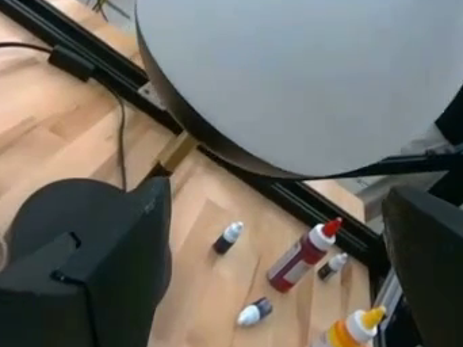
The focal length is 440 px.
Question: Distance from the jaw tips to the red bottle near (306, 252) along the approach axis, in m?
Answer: 0.323 m

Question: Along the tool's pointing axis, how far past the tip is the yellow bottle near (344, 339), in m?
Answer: 0.228 m

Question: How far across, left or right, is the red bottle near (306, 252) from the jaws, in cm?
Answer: right by 6.2 cm

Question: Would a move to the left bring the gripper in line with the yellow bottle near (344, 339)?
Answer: no

